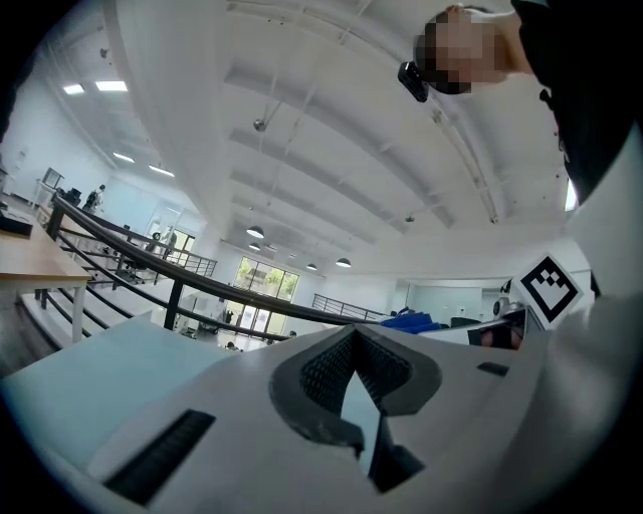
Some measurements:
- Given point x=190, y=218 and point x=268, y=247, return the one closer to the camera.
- Between point x=190, y=218 and point x=268, y=247, the one closer to the camera is point x=190, y=218.
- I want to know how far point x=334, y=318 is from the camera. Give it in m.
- Point x=334, y=318 is at a depth of 1.05 m.
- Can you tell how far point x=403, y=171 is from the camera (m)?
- Point x=403, y=171 is at a depth of 2.56 m.
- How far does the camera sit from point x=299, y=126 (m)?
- The z-distance from the camera to point x=299, y=126 is 2.37 m.
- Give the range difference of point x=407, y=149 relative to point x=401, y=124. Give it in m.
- From the viewpoint, point x=407, y=149 is farther than point x=401, y=124 by approximately 0.36 m.
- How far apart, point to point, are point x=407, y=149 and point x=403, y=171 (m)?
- Measured in 3D, the distance from point x=407, y=149 to point x=403, y=171 is 0.49 m.
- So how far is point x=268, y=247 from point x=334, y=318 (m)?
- Point x=268, y=247 and point x=334, y=318 are 6.44 m apart.
